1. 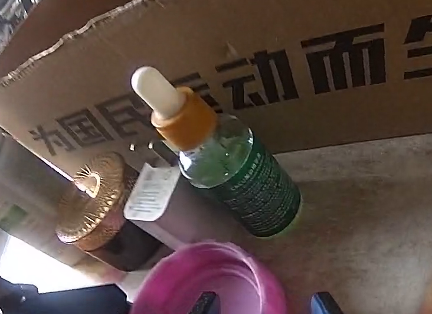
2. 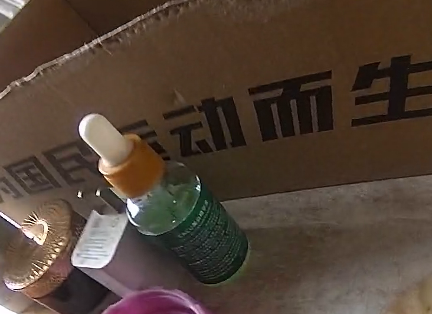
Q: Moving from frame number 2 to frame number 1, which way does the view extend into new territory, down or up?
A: Down.
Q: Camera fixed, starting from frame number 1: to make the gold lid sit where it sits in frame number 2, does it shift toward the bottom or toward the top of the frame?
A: Toward the bottom.
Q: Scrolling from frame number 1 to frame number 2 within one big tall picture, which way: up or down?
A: Up.
